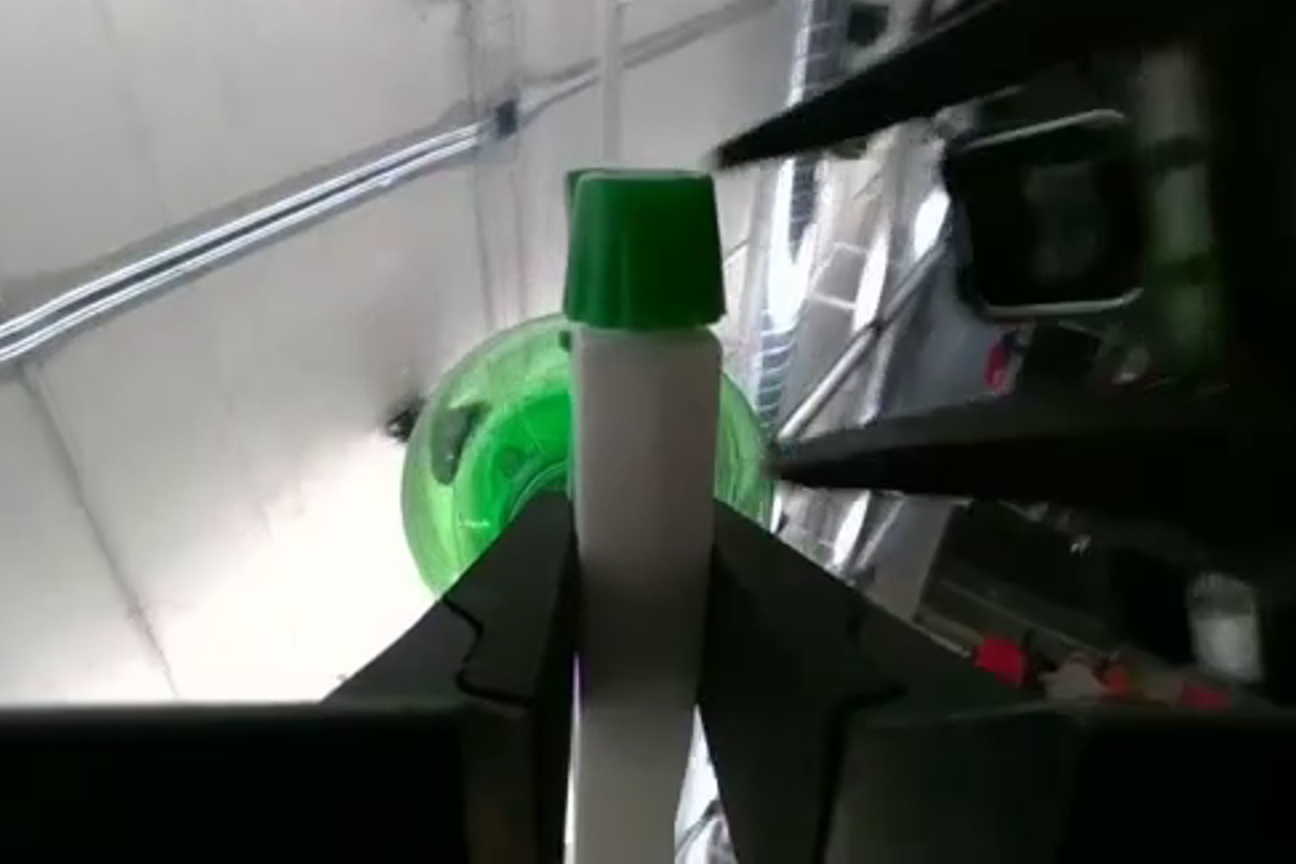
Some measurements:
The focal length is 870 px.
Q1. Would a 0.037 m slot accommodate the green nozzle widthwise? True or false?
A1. true

